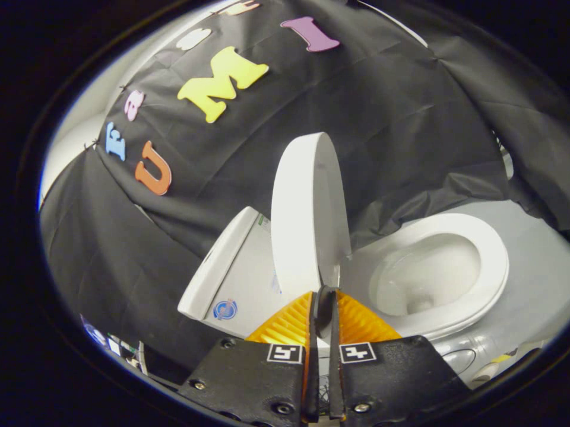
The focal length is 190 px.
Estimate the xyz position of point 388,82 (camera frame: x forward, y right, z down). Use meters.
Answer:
(0.527, 0.390, -0.656)

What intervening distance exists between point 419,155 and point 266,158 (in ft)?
2.393

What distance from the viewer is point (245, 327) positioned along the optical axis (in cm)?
31.1

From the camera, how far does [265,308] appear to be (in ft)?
1.217

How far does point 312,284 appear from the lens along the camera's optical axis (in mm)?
132

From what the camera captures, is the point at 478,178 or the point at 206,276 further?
the point at 478,178

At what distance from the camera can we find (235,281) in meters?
0.370

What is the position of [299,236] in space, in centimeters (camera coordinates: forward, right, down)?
(13.7, 1.0, 1.9)

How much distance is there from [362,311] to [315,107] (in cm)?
83.8

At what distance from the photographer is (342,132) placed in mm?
742

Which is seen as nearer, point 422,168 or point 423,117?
point 423,117

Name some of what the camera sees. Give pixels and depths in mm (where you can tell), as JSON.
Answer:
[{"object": "white toilet lid", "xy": [305, 220]}, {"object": "exposed bowl", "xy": [426, 276]}, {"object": "seat", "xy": [489, 254]}, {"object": "tank", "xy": [231, 273], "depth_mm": 376}]

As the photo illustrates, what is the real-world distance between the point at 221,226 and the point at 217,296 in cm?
88.1

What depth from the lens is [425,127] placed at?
1.972 ft

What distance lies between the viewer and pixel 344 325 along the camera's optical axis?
8.8 cm

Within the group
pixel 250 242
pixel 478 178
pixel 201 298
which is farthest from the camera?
pixel 478 178

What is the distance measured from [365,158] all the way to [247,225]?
2.125 feet

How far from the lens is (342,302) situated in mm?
115
